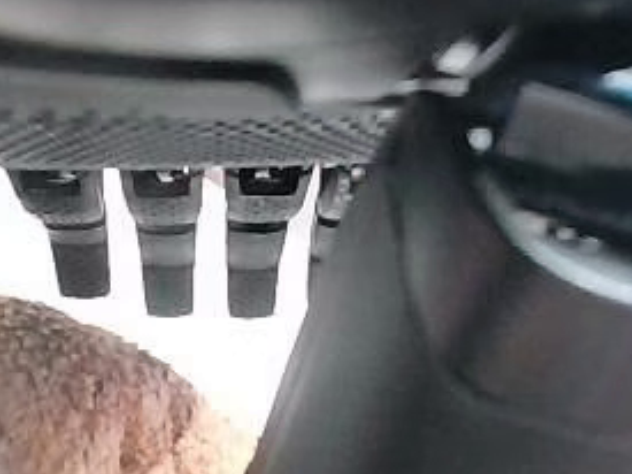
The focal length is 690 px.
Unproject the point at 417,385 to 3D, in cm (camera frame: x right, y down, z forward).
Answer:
(0.7, 1.1, 5.3)

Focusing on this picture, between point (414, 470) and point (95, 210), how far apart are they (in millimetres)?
104

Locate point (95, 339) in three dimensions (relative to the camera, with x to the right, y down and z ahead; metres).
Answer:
(-0.039, 0.018, 0.118)

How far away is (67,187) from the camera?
5.02 inches

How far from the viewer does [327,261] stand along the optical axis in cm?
6.4

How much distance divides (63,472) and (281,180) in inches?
2.61

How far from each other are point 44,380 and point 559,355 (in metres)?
0.079

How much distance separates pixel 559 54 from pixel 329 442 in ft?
0.109

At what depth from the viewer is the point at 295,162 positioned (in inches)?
3.42

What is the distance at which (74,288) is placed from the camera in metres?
0.164

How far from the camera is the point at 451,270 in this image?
0.168 ft

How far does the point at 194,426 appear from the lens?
0.434ft

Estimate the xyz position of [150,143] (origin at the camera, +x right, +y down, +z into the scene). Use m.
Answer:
(-0.018, -0.010, 0.077)

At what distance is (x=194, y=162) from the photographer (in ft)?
0.278

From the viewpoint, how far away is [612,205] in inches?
2.14

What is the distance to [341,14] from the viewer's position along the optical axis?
0.172 ft

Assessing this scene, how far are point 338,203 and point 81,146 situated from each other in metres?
0.056
